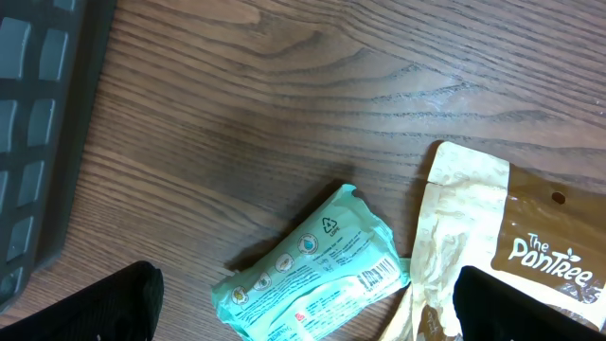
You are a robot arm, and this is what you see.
(1) Suppose someone pokes the snack bag at [512, 224] so it slides left in the picture; does it go away from the centre or toward the centre of the frame?
Solution: toward the centre
(2) Someone sharing the camera's viewpoint is told to glance toward the snack bag at [512, 224]. With 12 o'clock straight ahead, should they glance nearer 9 o'clock or 3 o'clock?
Solution: 3 o'clock
